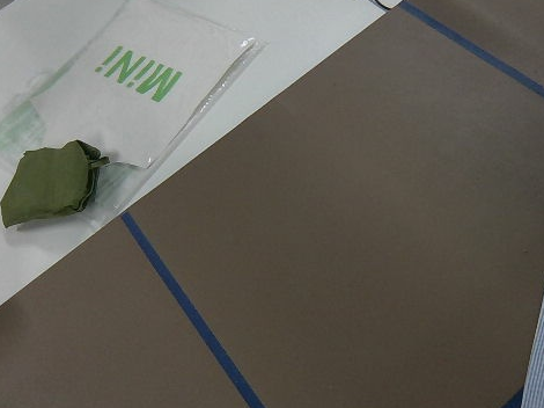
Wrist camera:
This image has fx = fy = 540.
How wide should I open the fingers to get around the green pouch?
=> Approximately 12.6 cm.
What's the camera depth reading for the green pouch?
=> Approximately 70.6 cm.
